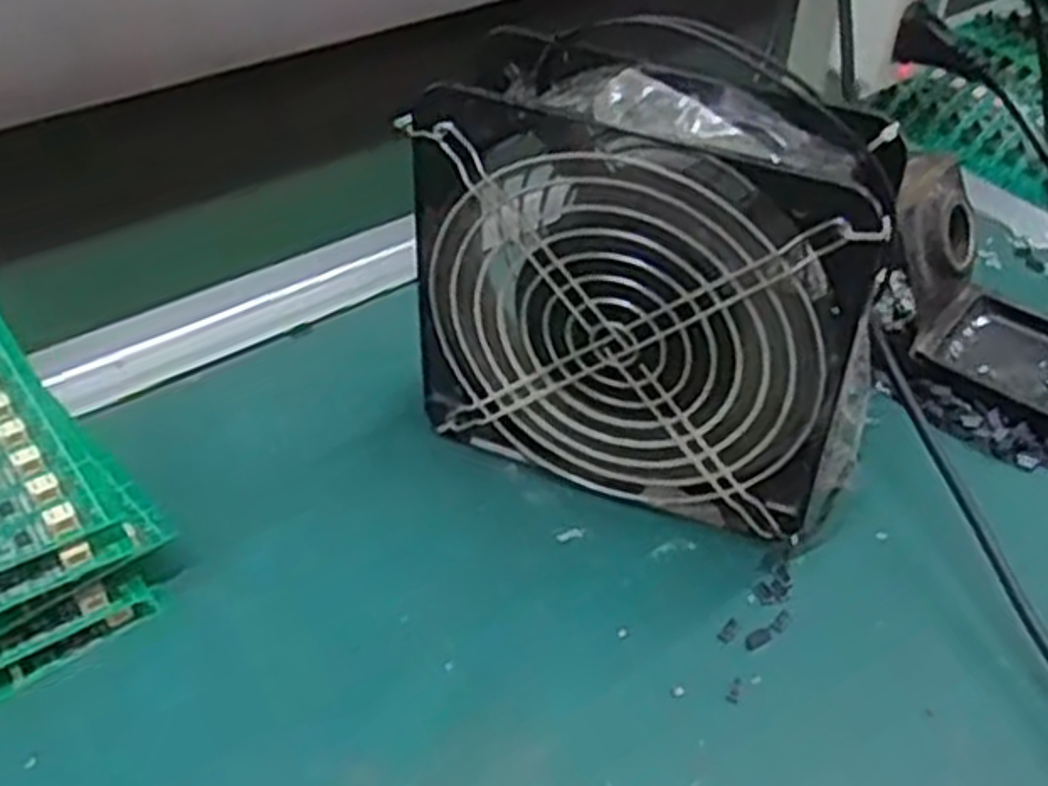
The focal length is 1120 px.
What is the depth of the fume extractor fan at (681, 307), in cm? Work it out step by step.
Opposite edges: (662, 15), (665, 513)
Actual size ≈ 17.3 cm
Size in pixels = sqrt((665 - 662)^2 + (513 - 15)^2) = 498 px
Depth = focal length * actual size / size in pixels = 1120 * 17.3 / 498 = 38.9 cm
